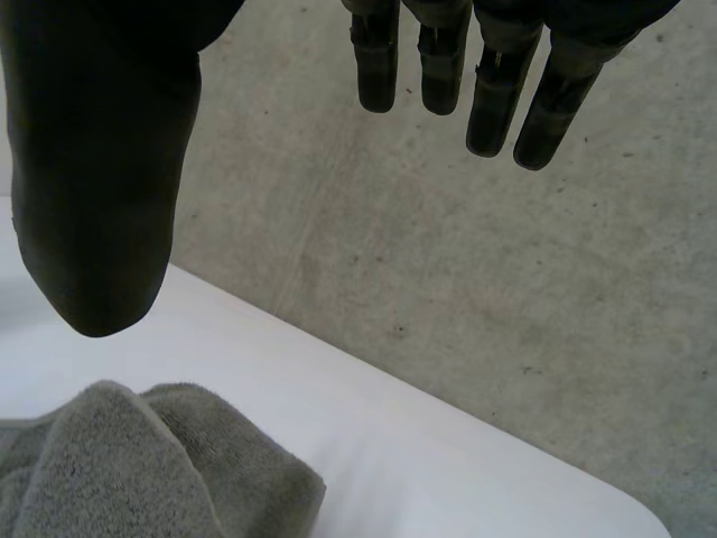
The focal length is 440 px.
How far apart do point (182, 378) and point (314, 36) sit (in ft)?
1.796

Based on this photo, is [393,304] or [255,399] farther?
[393,304]

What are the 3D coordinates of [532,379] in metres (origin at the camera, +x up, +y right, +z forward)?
(-0.174, 0.272, 0.672)

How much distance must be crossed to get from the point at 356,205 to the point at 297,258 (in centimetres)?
13.7

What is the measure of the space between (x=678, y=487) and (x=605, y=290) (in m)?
0.304

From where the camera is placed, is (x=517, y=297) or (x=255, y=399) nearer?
(x=255, y=399)

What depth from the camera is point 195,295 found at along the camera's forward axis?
73.4cm

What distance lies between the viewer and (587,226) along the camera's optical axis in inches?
24.64

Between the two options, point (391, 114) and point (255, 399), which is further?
point (391, 114)

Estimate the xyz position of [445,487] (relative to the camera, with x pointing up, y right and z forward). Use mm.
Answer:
(-247, 101, 489)

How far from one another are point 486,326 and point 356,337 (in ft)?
0.690

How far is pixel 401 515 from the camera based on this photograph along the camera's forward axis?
1.379ft

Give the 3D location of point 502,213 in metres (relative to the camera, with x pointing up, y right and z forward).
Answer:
(0.077, 0.220, 0.655)

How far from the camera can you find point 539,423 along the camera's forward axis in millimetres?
676

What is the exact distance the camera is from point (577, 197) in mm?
625

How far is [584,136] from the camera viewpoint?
613 mm

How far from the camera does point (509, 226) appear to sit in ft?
2.148

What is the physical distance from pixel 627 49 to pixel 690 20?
0.242 feet

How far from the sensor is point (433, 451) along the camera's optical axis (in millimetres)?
553

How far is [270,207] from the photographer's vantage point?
2.478ft

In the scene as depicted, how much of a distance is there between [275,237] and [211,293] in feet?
0.486
